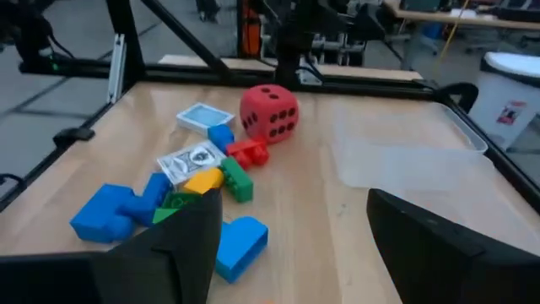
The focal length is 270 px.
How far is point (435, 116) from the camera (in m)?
0.59
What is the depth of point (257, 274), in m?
0.30
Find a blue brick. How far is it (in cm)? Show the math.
Position in the image: (220, 133)
Opposite edges: (214, 144), (229, 128)
Size in pixels = sqrt((229 - 214)^2 + (144 - 128)^2) = 22 px
Actual size: about 3.7 cm
Depth = focal length * actual size / size in pixels = 270 * 3.7 / 22 = 45.4 cm
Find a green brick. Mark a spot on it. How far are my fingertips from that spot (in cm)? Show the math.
Where the fingertips would meet: pixel (298, 199), depth: about 10.9 cm
Green brick: pixel (239, 182), depth: about 36.6 cm
Forward = object depth - fingertip depth = 36.6 - 10.9 = 25.7 cm
Right of the fingertips: about -5.4 cm
Down from the fingertips: about 2.1 cm
Distance = sqrt(forward^2 + right^2 + down^2) = sqrt(25.7^2 + (-5.4)^2 + 2.1^2) = 26.3 cm
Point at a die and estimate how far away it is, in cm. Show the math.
Position in the image: (268, 104)
Opposite edges: (269, 84), (269, 143)
Size in pixels = 143 - 84 = 59 px
Actual size: about 10.2 cm
Depth = focal length * actual size / size in pixels = 270 * 10.2 / 59 = 46.7 cm
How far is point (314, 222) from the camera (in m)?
0.36
